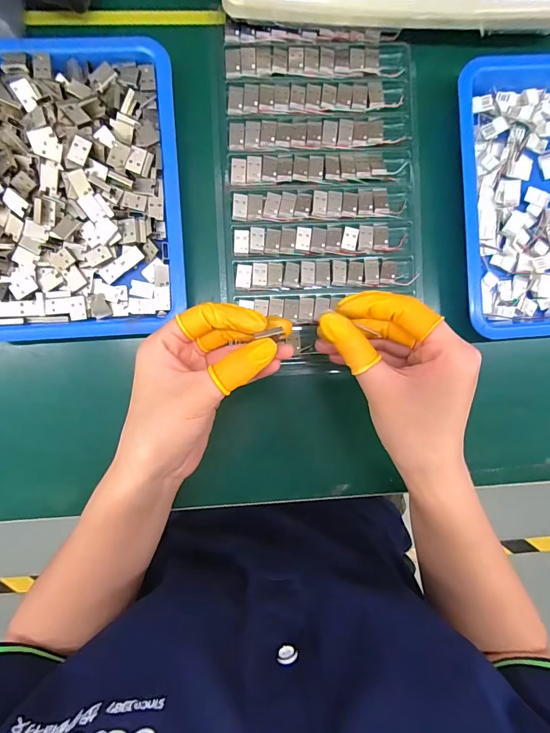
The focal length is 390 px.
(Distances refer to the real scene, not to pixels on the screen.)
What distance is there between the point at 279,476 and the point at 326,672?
0.476 feet

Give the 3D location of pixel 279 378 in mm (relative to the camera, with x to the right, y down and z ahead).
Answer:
(4, 10, 336)

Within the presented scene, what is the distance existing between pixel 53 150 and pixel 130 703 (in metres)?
0.34

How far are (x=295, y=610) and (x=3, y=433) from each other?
26.1 cm

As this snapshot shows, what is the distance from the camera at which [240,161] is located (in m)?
0.31

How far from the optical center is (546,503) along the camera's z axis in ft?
4.09

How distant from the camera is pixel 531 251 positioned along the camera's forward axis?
0.32m

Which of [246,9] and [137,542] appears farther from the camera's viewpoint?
[246,9]

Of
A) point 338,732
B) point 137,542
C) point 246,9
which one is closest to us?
point 338,732

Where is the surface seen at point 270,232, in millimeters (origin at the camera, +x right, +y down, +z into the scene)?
(-4, -108, 311)

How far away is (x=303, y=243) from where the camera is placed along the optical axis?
1.023 ft

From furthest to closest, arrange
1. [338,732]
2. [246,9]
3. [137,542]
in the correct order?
[246,9]
[137,542]
[338,732]

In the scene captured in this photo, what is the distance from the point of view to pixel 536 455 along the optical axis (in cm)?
33.7

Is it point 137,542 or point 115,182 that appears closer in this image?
point 137,542

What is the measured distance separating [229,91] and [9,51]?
160 mm

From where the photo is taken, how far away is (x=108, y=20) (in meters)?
0.30

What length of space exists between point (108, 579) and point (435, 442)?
0.23 metres

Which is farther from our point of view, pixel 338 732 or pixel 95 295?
pixel 95 295

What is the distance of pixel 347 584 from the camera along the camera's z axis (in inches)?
10.47

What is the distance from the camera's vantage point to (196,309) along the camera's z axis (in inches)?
9.56

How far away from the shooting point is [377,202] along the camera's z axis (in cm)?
31.4

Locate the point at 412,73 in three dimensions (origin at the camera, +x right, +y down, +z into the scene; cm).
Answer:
(11.2, -23.7, 31.4)

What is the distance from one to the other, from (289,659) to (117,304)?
0.855 feet
